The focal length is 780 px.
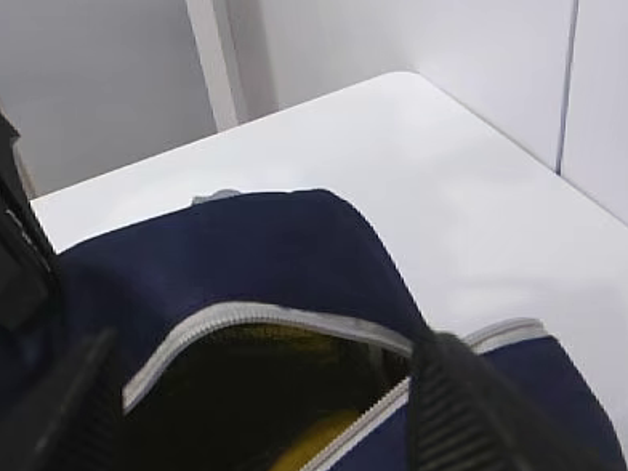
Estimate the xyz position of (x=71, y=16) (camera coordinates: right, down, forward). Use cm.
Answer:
(-37.9, -34.2, 120.5)

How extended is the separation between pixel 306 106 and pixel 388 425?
0.586 m

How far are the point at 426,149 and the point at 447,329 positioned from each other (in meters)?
0.212

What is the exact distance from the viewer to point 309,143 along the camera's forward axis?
2.394 feet

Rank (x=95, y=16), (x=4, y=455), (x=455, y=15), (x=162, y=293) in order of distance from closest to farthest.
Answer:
(x=4, y=455), (x=162, y=293), (x=455, y=15), (x=95, y=16)

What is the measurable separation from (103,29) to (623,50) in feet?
3.072

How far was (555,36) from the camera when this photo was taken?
558 millimetres

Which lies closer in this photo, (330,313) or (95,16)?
(330,313)

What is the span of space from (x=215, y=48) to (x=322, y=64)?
0.402 m

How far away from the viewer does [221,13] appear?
1.292 m

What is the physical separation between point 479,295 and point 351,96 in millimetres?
300

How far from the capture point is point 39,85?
1.240 meters

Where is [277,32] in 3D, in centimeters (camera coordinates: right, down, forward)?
(-5.1, -28.9, 110.9)

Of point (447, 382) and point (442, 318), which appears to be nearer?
point (447, 382)

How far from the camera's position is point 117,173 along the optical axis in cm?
74.2

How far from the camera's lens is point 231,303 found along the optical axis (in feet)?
0.782

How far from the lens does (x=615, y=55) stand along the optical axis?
0.512 m

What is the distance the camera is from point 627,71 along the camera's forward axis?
509 mm

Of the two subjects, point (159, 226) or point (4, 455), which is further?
point (159, 226)

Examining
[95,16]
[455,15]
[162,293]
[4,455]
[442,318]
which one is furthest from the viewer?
[95,16]

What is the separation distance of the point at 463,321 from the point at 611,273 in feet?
0.358

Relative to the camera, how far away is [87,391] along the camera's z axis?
0.097m

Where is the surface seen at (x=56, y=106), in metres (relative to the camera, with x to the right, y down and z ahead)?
(-0.425, -0.213, 1.276)
